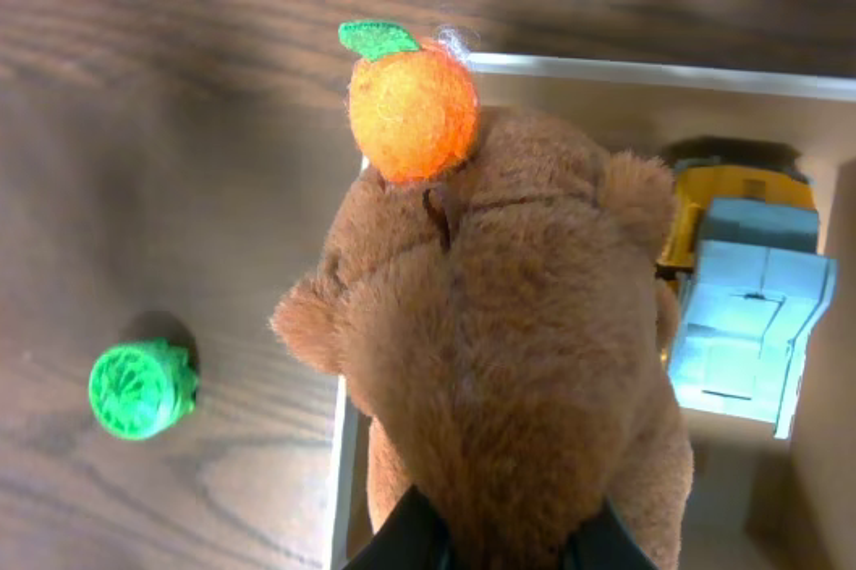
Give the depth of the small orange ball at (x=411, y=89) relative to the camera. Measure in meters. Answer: about 0.076 m
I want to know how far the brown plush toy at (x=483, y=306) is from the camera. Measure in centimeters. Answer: about 7.1 cm
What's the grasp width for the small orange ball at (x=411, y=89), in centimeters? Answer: about 2.0 cm
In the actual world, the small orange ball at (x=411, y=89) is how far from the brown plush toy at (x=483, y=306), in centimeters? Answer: about 3.3 cm
